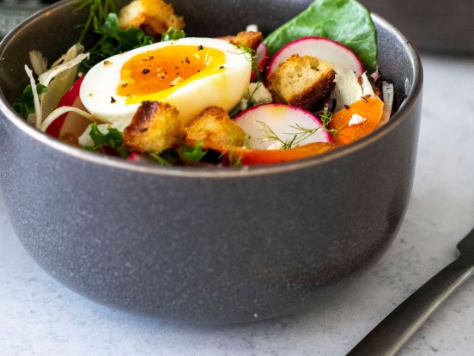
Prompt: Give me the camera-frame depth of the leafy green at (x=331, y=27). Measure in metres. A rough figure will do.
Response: 0.48 m

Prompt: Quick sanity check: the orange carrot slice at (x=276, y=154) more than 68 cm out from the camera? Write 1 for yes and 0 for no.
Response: 0

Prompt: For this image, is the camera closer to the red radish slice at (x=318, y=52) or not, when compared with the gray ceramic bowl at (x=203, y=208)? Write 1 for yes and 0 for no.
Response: 0

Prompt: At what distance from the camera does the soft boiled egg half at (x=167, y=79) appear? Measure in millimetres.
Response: 458 mm

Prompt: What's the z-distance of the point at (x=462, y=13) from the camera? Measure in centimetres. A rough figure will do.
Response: 58 cm

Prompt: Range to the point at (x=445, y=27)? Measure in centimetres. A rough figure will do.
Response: 59 cm

